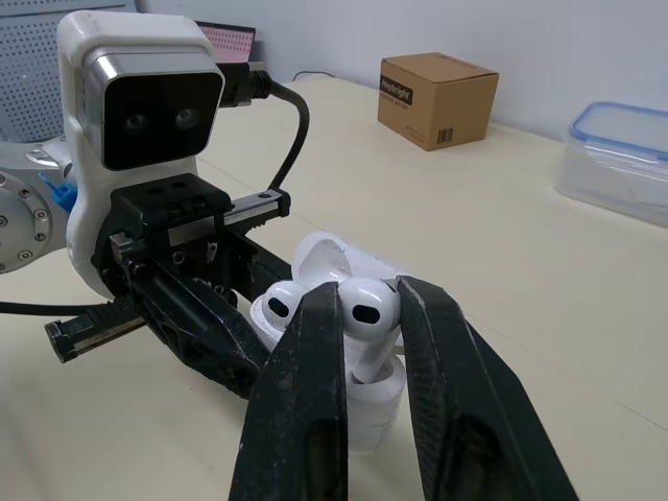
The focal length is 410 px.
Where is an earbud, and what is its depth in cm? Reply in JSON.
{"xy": [282, 297], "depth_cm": 11.7}
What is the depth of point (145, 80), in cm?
12.5
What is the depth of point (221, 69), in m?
0.15
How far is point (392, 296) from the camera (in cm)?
9.2
